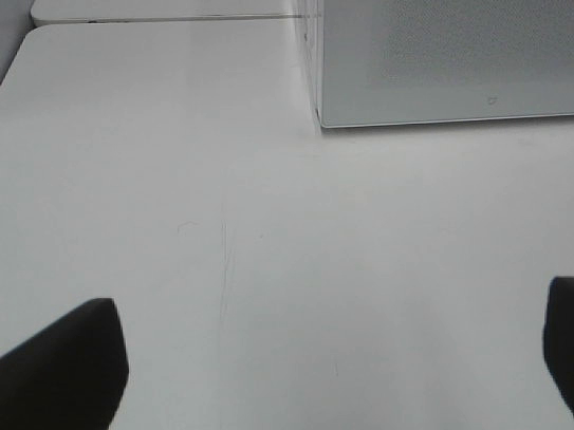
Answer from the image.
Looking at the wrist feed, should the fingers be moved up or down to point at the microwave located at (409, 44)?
Up.

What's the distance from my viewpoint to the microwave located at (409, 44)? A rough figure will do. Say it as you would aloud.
Eighteen inches.

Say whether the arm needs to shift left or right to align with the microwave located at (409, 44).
Right.

